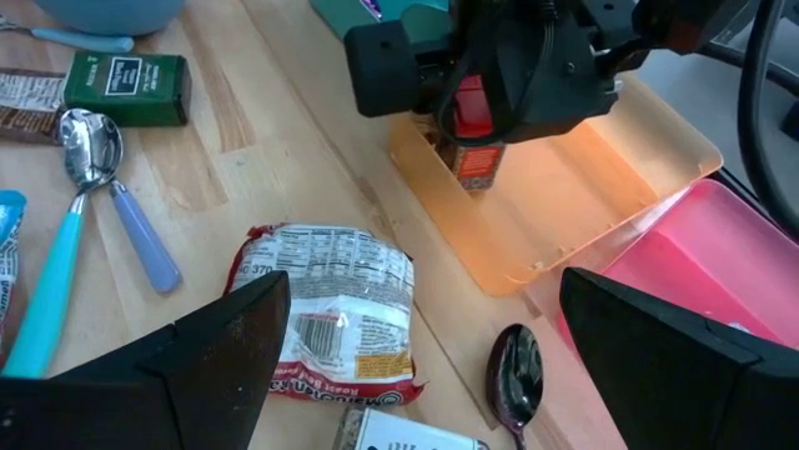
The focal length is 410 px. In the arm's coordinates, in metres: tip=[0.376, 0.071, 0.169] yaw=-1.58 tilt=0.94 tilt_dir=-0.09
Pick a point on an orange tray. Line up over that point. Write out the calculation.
Orange tray: at (583, 179)
Going straight down, the gripper lands at: (383, 397)
Offset right in the image ≈ 0.197 m
Offset up in the image ≈ 0.213 m
Image right, in the arm's axes = (cos(yaw), sin(yaw)) = (cos(-1.58), sin(-1.58)) = (-0.009, -1.000)
Image up, in the arm's axes = (-sin(yaw), cos(yaw)) = (1.000, -0.009)
Move = offset right * image right + offset up * image up = 0.197 * (-0.009, -1.000) + 0.213 * (1.000, -0.009) = (0.211, -0.199) m
Goal = tip + move = (0.376, 0.071) + (0.211, -0.199) = (0.587, -0.128) m
Distance to move = sqrt(0.211^2 + (-0.199)^2) = 0.290 m
Lined up to begin with (within 0.02 m)? 0.290 >= 0.02, so no
